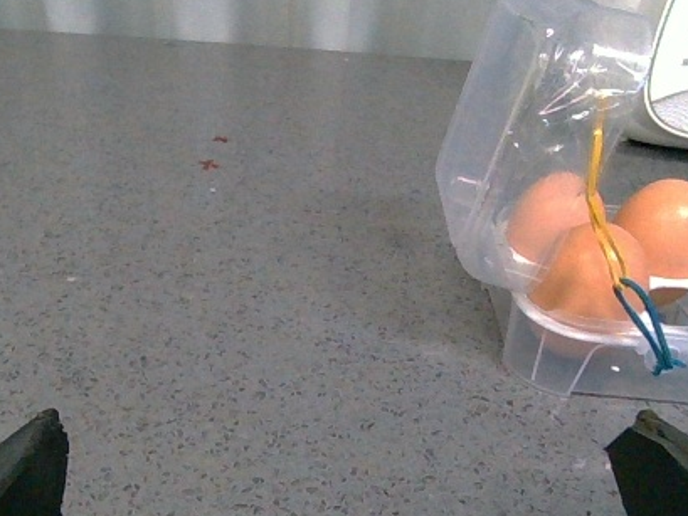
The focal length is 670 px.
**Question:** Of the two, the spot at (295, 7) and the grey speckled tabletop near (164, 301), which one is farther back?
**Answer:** I'd go with the spot at (295, 7).

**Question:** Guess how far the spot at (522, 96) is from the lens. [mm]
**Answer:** Roughly 235mm.

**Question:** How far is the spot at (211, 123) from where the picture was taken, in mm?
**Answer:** 506mm, roughly.

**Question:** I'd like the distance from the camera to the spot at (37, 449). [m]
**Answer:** That's 0.084m.

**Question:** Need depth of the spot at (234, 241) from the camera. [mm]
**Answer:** About 349mm from the camera.

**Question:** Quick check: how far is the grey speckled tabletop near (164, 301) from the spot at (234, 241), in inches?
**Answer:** Roughly 2.6in in a straight line.

